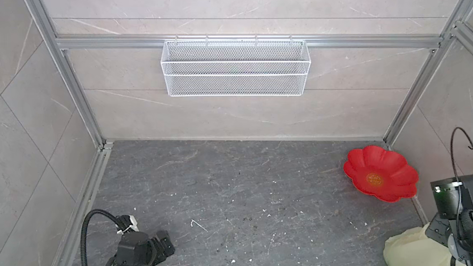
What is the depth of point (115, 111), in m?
1.167
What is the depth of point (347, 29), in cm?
91.9
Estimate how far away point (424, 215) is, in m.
1.073
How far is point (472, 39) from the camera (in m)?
0.822
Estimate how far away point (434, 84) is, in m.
1.022
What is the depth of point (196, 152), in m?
1.191
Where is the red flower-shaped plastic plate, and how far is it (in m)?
(384, 174), 1.124 m
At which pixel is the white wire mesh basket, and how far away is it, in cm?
(282, 71), 89.8 cm
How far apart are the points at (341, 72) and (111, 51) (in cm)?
76.3
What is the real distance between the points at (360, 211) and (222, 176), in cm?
49.3
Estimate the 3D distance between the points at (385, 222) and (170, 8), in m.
0.939
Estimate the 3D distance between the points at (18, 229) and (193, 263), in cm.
47.9
